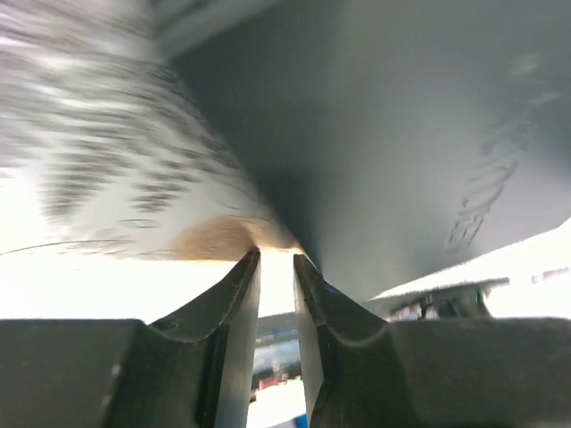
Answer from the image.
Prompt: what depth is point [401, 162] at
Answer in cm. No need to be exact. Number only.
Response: 12

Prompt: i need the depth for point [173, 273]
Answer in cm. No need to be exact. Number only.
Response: 14

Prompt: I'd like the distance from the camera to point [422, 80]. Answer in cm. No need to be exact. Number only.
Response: 8

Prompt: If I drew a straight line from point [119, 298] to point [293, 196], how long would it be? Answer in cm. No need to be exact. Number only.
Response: 9

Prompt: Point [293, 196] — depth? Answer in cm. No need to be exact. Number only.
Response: 12

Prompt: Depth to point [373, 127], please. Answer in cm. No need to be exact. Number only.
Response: 10

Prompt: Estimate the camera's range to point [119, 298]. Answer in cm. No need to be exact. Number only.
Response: 15

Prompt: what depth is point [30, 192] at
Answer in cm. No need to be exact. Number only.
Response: 8

